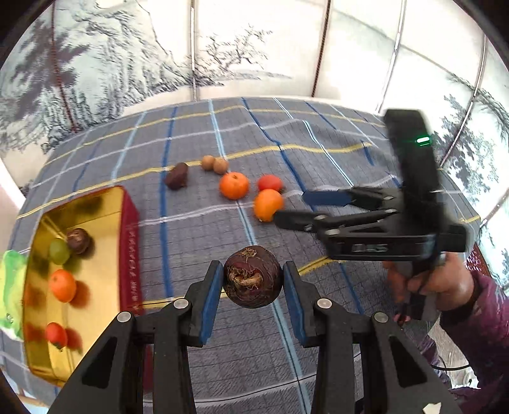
Please work out how wide the dark brown round fruit at pixel x=253, y=273 is. -> 3.6 cm, roughly.
Hey, which is nearer the camera, the orange at pixel x=269, y=200 or the dark brown round fruit at pixel x=253, y=273? -> Should be the dark brown round fruit.
how far is it the orange at pixel x=269, y=200 to the dark brown round fruit at pixel x=253, y=273 -> approx 13.3 cm
